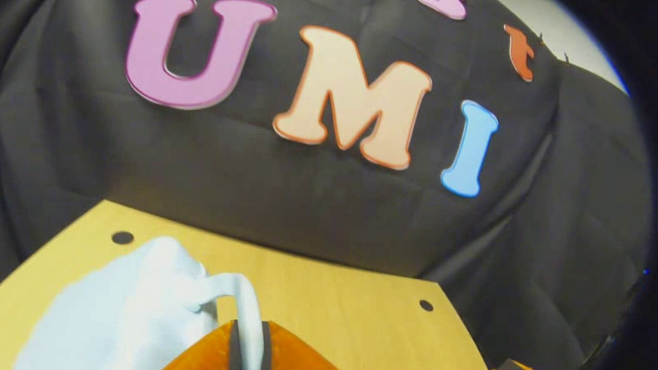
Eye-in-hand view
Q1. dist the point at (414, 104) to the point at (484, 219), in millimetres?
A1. 469

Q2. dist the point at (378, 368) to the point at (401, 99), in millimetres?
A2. 620

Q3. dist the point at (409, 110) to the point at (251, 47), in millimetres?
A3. 363

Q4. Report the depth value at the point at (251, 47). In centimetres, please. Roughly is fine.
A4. 44

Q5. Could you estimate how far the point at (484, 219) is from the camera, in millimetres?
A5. 746

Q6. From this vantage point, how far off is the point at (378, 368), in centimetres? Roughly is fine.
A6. 39

